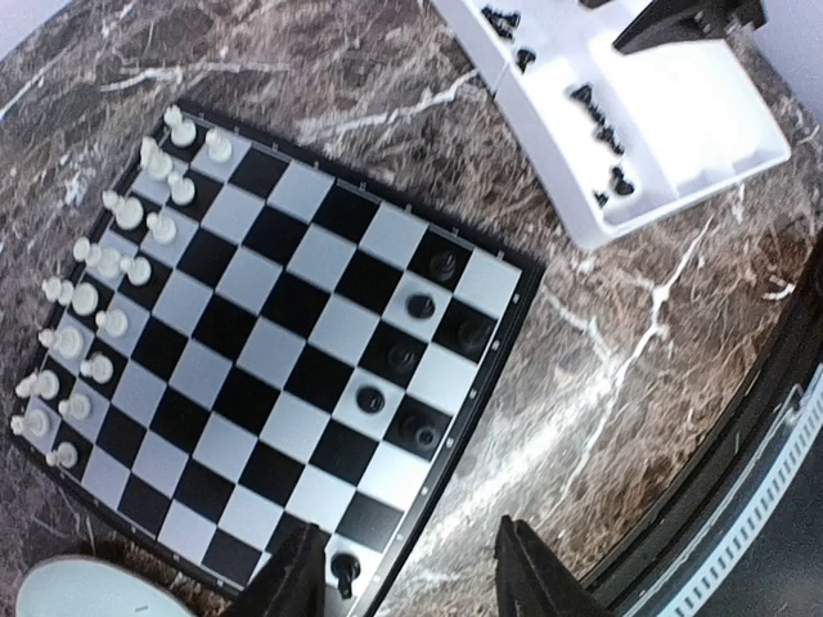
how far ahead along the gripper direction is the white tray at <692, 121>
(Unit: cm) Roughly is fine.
Approx. 28 cm
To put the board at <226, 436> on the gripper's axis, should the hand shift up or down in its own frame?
Down
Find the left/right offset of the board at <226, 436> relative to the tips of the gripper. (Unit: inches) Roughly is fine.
Left 4 in
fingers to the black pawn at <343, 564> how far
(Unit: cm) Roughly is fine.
Approx. 17 cm
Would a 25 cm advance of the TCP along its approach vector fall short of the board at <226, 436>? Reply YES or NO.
NO
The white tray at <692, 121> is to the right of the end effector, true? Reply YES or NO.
YES
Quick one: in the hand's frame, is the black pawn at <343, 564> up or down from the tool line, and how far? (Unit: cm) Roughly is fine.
Down 14 cm
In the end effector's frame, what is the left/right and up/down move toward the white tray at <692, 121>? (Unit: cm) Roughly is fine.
Right 25 cm, up 11 cm
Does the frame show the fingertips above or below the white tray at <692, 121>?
Below
